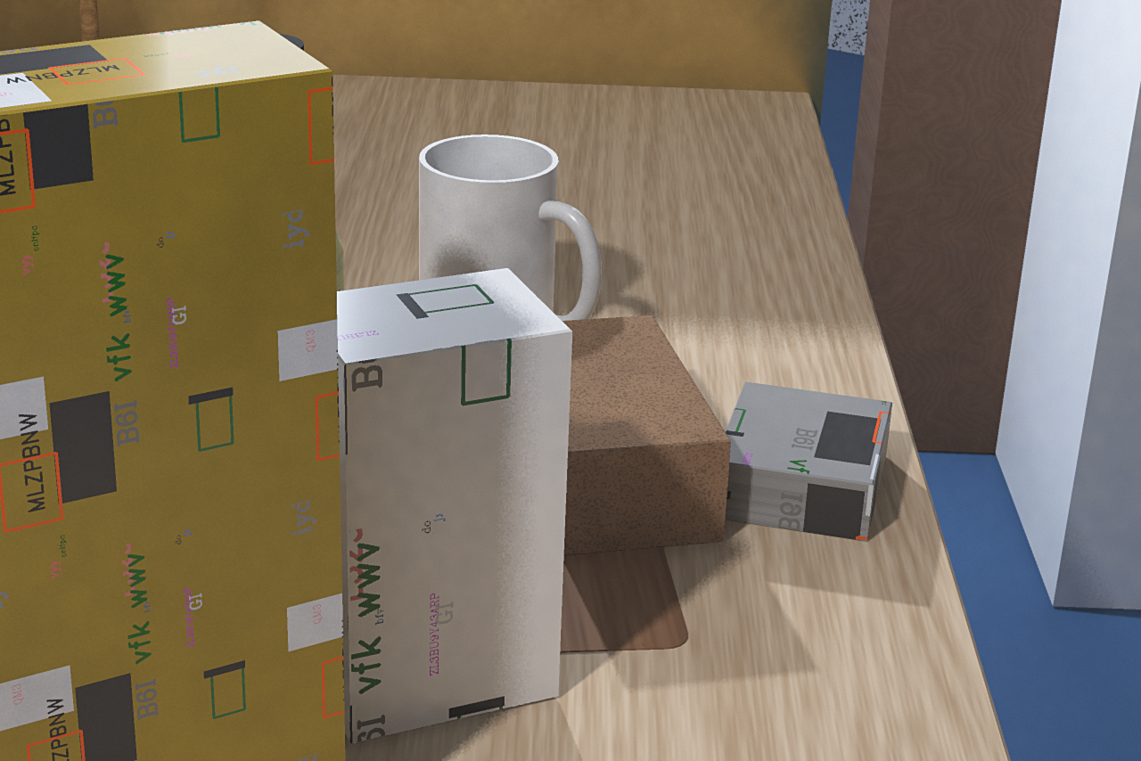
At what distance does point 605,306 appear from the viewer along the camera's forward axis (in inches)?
46.11

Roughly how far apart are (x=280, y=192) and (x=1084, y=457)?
168.9cm

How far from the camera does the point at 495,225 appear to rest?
104.5cm

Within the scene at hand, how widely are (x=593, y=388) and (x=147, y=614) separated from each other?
1.128 ft

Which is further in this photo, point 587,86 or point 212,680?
point 587,86

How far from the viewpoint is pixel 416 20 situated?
1529mm

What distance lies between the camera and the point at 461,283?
2.546 ft

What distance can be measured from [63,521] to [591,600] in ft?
1.04

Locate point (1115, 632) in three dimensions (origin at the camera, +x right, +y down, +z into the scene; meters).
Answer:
(0.605, 0.280, 2.212)

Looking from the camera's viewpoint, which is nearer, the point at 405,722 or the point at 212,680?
the point at 212,680

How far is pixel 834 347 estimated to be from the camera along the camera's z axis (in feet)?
3.71

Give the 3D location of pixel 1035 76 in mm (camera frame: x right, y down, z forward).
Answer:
(549, -359, 2352)

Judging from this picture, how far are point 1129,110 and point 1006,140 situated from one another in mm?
379

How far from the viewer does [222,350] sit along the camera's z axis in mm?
622

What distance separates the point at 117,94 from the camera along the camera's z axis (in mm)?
574

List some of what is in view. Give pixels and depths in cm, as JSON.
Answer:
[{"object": "box", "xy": [639, 444], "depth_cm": 90.0}]

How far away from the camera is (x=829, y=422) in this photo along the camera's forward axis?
38.48 inches

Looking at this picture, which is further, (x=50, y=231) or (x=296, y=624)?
(x=296, y=624)
